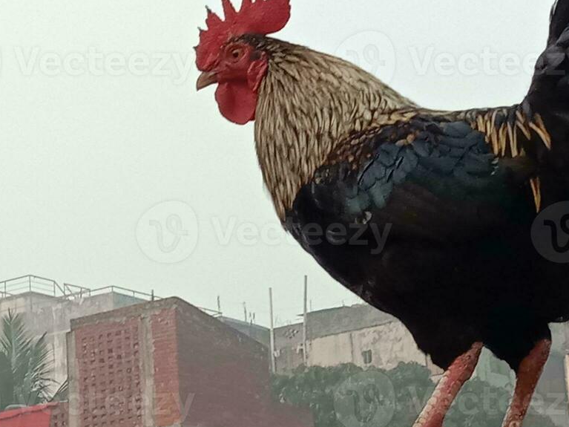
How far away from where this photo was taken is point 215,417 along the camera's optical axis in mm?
13067

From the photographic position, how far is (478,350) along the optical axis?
4.80 feet

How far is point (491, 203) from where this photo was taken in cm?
145

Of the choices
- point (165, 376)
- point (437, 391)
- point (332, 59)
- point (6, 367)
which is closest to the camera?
point (437, 391)

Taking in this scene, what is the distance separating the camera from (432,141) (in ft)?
4.95

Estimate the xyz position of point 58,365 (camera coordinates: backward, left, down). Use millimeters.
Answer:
(-19287, 3659, 2474)

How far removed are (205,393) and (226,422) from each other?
0.61m

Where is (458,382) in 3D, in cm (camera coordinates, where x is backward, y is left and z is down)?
(-141, -21, 20)

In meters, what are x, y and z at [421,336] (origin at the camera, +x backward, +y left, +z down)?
(-1.47, -0.17, 0.15)

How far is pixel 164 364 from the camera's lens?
40.7 feet

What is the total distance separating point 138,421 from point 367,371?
4.28 meters

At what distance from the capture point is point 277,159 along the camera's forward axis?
169 cm

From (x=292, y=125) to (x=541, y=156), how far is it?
0.38m

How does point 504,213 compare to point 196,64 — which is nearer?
point 504,213

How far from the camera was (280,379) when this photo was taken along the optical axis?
1576 cm

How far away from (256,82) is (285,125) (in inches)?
5.9

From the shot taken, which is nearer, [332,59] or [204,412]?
[332,59]

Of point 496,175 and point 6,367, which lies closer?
point 496,175

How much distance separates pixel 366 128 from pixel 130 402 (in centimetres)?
1150

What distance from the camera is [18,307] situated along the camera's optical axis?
21.8 m

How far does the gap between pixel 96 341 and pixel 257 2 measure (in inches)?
459

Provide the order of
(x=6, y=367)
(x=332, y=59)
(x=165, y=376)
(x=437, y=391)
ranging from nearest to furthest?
(x=437, y=391)
(x=332, y=59)
(x=165, y=376)
(x=6, y=367)

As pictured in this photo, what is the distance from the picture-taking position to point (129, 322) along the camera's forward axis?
12847 millimetres
